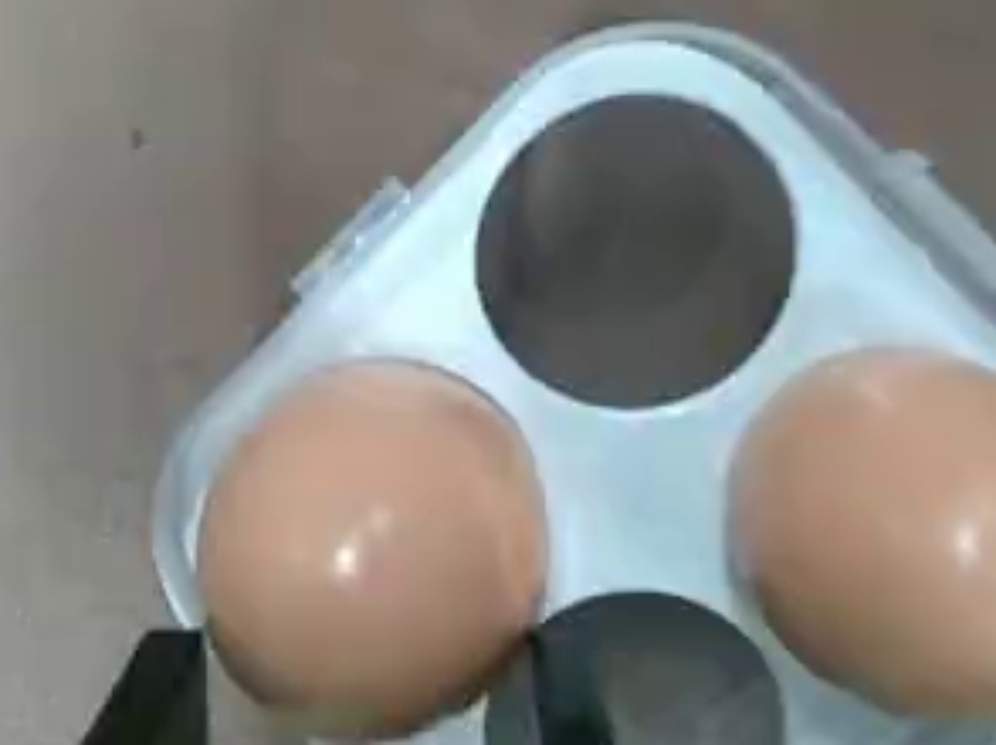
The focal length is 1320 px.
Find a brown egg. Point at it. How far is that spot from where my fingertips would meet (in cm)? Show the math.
Where the fingertips would meet: at (373, 716), depth ≈ 15.6 cm
Brown egg: at (374, 560), depth ≈ 14.0 cm
Forward = object depth − fingertip depth = 14.0 − 15.6 = -1.6 cm
Right of the fingertips ≈ 0.1 cm
Down from the fingertips ≈ -2.2 cm
Distance = √(forward² + right² + down²) = √((-1.6)² + 0.1² + (-2.2)²) = 2.7 cm
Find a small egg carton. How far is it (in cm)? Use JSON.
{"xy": [665, 228], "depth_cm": 19.2}
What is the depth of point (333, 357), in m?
0.165
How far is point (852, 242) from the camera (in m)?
0.165
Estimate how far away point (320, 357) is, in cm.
16.6
